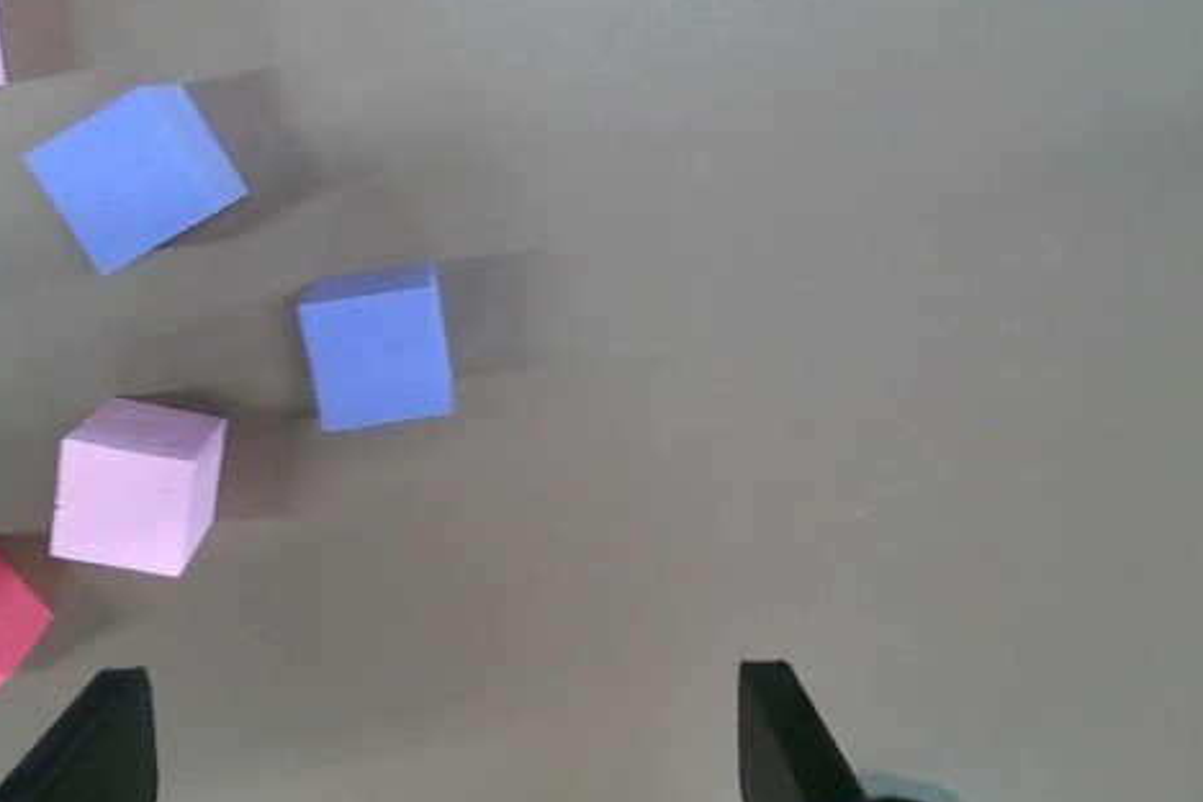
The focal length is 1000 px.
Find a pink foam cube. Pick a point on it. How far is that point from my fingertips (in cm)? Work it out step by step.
Where the fingertips would meet: pixel (446, 682), depth ≈ 16.4 cm
Pink foam cube: pixel (137, 489), depth ≈ 45.6 cm
Forward = object depth − fingertip depth = 45.6 − 16.4 = 29.2 cm
Right of the fingertips ≈ -16.2 cm
Down from the fingertips ≈ 1.8 cm
Straight-line distance = √(forward² + right² + down²) = √(29.2² + (-16.2)² + 1.8²) = 33.4 cm
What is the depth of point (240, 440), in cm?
51.8
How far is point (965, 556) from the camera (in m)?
0.55
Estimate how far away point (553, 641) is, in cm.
55.3
